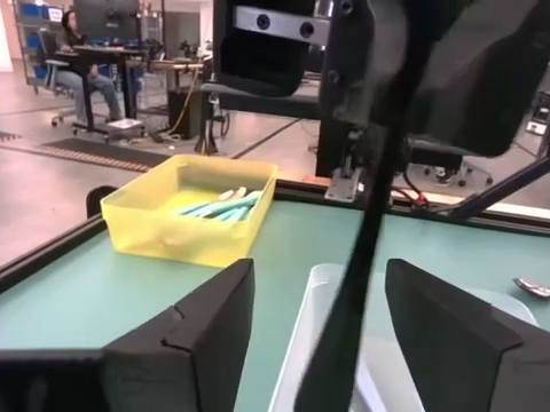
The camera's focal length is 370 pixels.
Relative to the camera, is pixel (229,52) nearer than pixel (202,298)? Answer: nope
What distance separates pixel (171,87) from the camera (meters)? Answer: 4.40
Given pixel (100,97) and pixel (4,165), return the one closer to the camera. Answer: pixel (4,165)
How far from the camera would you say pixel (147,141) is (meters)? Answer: 4.10
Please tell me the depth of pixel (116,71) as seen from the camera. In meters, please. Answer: 4.05
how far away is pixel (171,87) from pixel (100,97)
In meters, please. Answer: 0.80
